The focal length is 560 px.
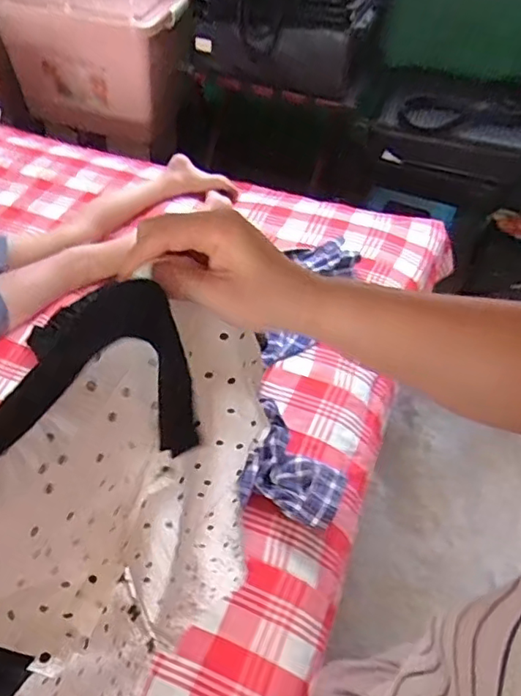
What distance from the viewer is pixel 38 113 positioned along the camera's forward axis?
2197 millimetres

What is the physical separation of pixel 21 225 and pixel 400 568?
138.1 cm

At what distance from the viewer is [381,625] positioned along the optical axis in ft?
4.51

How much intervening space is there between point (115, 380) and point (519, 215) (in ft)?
6.73

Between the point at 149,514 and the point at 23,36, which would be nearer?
the point at 149,514

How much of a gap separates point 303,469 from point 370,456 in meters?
0.20

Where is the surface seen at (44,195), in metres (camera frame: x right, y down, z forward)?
(-0.624, -0.422, 1.580)

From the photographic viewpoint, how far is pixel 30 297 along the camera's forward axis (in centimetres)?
125.1

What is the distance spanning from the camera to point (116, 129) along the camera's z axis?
214.8 cm

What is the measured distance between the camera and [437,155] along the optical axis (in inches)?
73.33

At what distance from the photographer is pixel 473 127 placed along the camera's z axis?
184.2cm

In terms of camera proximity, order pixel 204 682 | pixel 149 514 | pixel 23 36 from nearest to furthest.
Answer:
pixel 149 514 < pixel 204 682 < pixel 23 36

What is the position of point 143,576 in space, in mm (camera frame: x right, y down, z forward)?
(-112, 218, 496)

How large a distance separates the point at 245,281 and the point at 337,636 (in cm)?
126.3

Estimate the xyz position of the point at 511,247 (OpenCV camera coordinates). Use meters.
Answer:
(0.803, -0.306, 1.966)

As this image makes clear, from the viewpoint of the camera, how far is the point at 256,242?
357 mm

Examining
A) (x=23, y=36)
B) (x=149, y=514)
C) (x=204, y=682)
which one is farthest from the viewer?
(x=23, y=36)

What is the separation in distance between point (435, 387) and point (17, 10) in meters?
2.01

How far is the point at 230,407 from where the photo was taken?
489mm

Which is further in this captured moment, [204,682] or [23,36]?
[23,36]

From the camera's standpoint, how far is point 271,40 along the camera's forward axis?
5.631ft

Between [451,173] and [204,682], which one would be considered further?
[451,173]

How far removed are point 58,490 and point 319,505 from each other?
2.315 ft
